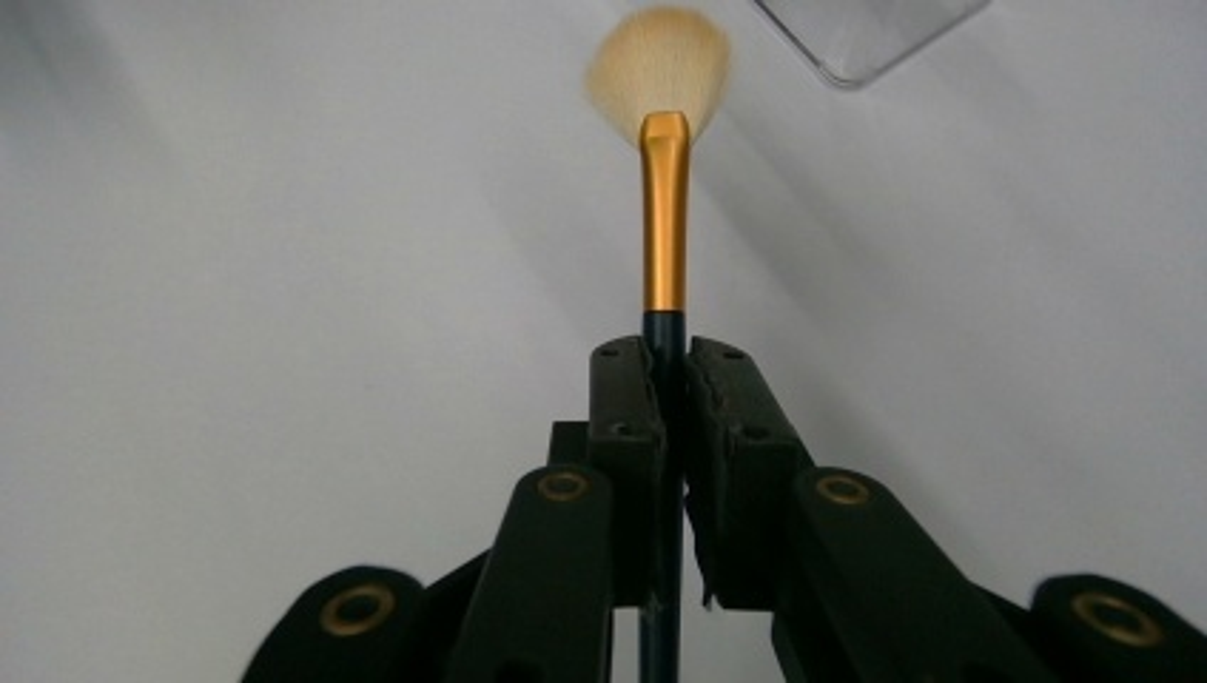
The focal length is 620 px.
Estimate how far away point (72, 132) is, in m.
0.213
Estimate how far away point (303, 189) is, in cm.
19.5
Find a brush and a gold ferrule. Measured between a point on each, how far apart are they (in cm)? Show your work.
Brush: at (659, 64), depth ≈ 8.7 cm
Gold ferrule: at (664, 126), depth ≈ 8.5 cm
Difference in the image plane ≈ 0.9 cm
Depth difference = 8.7 - 8.5 = 0.2 cm
Distance = sqrt(difference in the image plane^2 + depth difference^2) = sqrt(0.9^2 + 0.2^2) = 0.9 cm
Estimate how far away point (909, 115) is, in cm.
17.6
